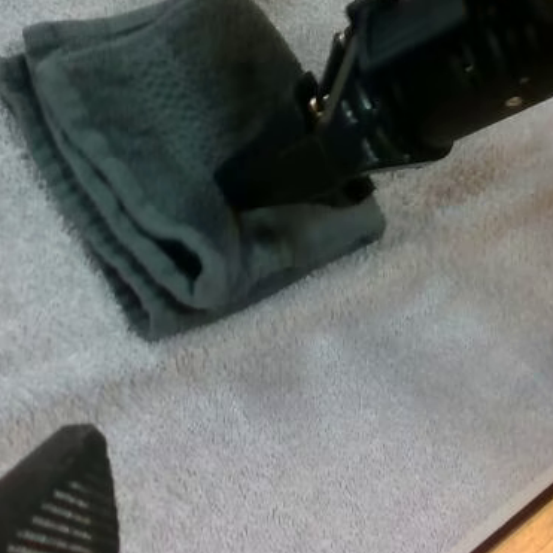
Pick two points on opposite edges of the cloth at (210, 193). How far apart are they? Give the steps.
Real span ≈ 15.2 cm
Endpoints: (113, 18), (267, 294)
Apparent span = √((267 − 113)² + (294 − 18)²) = 316 px
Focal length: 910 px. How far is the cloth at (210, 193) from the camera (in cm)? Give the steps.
Distance = focal length × real span ÷ apparent span = 910 × 15.2 ÷ 316 = 43.8 cm
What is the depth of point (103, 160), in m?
0.411
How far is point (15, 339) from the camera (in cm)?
37.1
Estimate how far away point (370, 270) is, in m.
0.463
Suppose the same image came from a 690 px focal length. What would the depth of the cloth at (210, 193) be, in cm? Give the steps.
Distance = focal length × real span ÷ apparent span = 690 × 15.2 ÷ 316 = 33.2 cm
